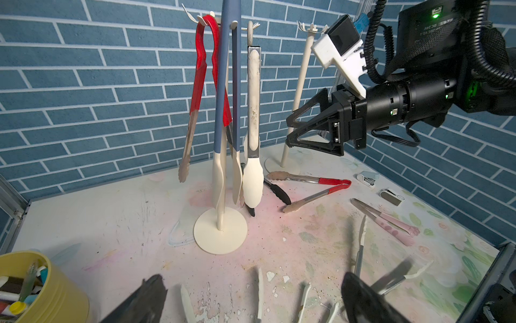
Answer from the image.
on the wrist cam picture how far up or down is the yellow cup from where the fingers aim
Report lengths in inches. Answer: Down: 6.6 in.
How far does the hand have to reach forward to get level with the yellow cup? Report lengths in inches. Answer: 3.2 in.
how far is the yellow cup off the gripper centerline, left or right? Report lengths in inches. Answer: Left: 10.1 in.
